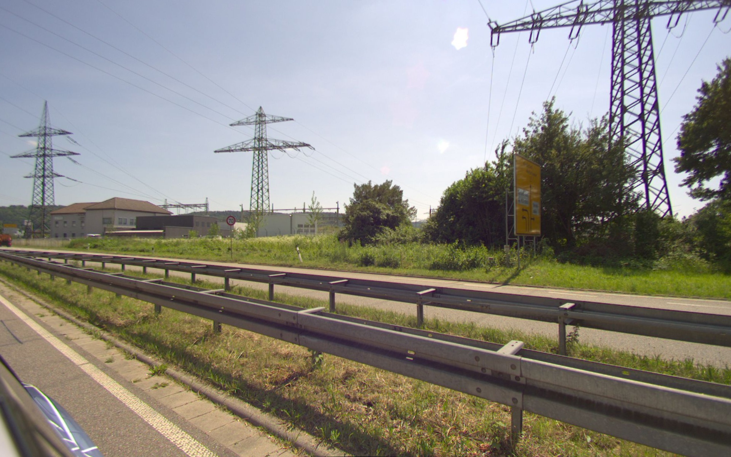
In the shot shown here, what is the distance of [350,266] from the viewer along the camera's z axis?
2120cm

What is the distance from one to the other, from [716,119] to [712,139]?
3.37ft

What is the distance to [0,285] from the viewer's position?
11780 millimetres

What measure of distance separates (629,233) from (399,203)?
60.3 ft

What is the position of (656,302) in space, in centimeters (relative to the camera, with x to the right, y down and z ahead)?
(790, 196, 1010)

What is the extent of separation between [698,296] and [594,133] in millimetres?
13178

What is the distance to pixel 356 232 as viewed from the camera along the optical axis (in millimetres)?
31077

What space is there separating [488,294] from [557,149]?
14429 mm

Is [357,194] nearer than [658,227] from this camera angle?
No

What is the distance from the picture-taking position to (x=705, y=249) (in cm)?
1745

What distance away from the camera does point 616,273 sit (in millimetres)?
15780

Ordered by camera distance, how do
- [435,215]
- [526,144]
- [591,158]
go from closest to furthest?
[591,158] < [526,144] < [435,215]

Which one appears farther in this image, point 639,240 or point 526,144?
point 526,144

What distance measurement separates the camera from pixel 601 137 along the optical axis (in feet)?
72.3

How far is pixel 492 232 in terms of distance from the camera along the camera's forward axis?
25714 millimetres

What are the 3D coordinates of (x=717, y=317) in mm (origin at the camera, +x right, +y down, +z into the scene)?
(7414, 1822, 7885)

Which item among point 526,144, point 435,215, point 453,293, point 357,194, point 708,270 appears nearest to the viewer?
point 453,293

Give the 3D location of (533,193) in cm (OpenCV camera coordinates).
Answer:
(813, -152, 1774)

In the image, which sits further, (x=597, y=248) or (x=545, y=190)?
(x=545, y=190)

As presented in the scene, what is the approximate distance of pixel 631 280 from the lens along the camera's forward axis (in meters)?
13.5

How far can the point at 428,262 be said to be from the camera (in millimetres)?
18876

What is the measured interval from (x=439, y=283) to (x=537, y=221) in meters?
6.41

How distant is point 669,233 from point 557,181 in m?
5.81
